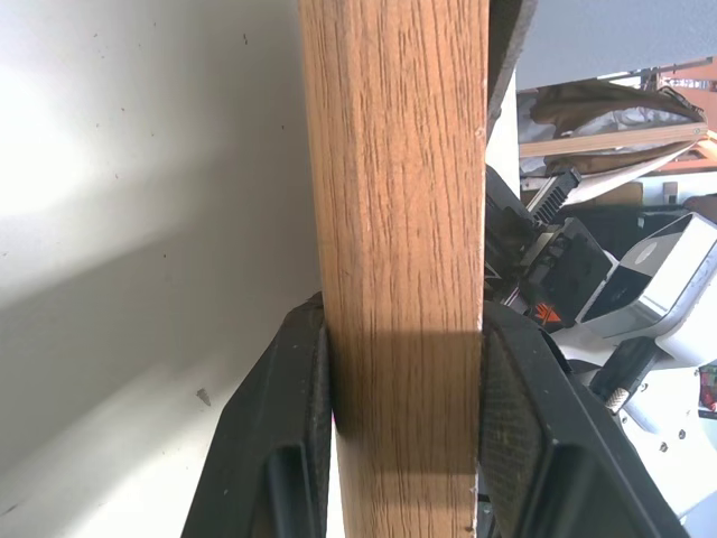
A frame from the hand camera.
- the depth at the point at (212, 174)? Report lengths in millimeters.
- 129 mm.
- Pick the nearer of the point at (652, 289) and the point at (188, 373).
- It's the point at (188, 373).
- depth check: the point at (74, 194) beyond the point at (195, 104)? Reply YES or NO.
- NO
- What's the distance from my viewpoint to the point at (84, 456)? Report lengths in millimeters.
- Roughly 100 mm.
